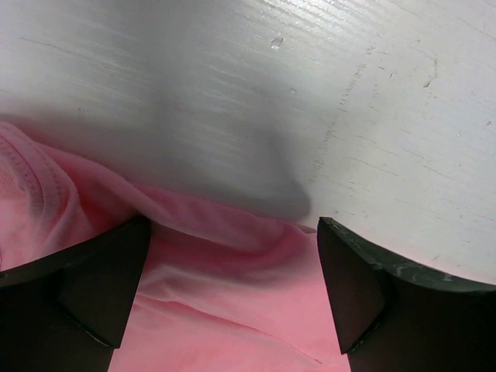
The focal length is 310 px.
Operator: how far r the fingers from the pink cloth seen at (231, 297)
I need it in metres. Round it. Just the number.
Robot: 0.05
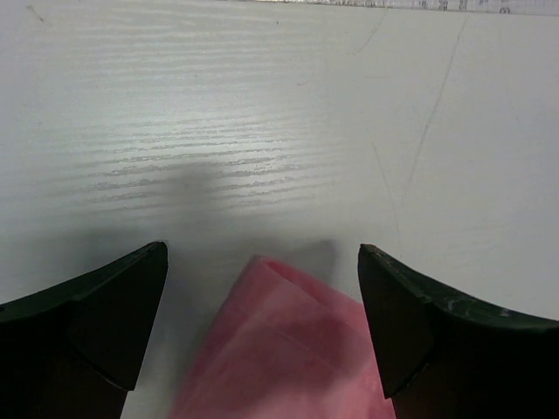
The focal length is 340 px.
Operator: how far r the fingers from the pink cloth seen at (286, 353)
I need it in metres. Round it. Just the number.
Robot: 0.05
